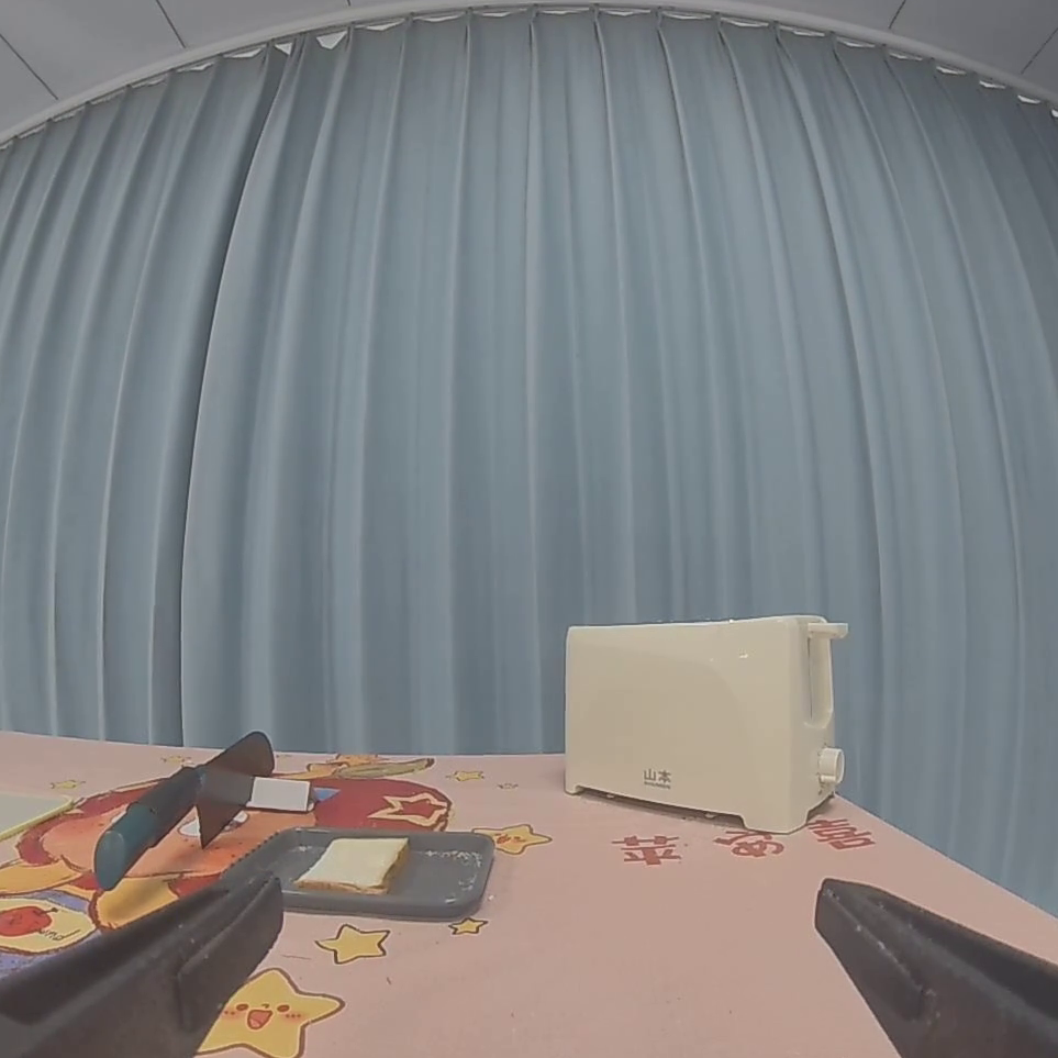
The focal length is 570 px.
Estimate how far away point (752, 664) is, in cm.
41.4
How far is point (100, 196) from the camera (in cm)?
129.3
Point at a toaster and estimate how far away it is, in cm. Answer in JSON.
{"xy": [681, 713], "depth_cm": 44.7}
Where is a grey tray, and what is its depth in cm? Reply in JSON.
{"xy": [440, 883], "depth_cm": 32.2}
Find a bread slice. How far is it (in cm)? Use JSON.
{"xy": [352, 866], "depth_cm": 32.5}
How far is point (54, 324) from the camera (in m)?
1.257
